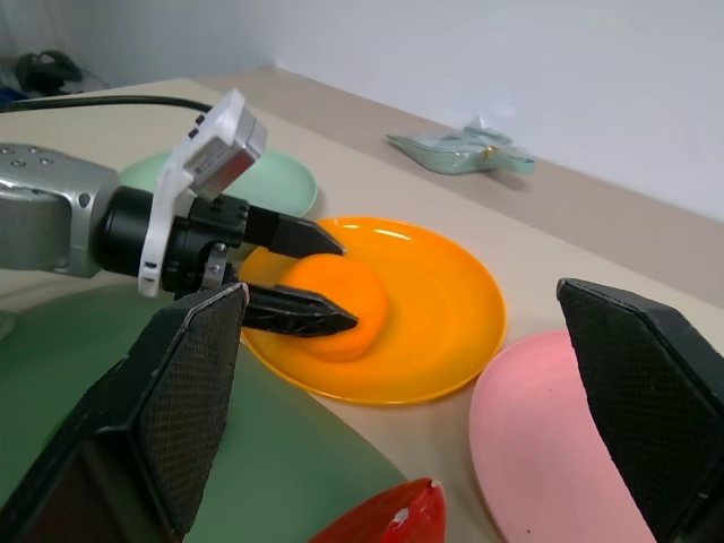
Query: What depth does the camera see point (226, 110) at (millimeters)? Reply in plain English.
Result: From the viewpoint of this photo, point (226, 110) is 216 mm away.
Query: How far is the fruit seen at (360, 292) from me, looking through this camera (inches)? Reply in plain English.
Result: Seen from the camera, the fruit seen at (360, 292) lies at a depth of 12 in.
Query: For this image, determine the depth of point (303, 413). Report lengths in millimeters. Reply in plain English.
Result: The camera is separated from point (303, 413) by 257 mm.
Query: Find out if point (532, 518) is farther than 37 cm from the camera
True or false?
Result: false
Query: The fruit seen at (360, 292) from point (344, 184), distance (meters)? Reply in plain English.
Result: The segment joining the fruit seen at (360, 292) and point (344, 184) has a length of 0.24 m.
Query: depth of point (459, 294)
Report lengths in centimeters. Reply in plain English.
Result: Relative to the camera, point (459, 294) sits at a depth of 34 cm.
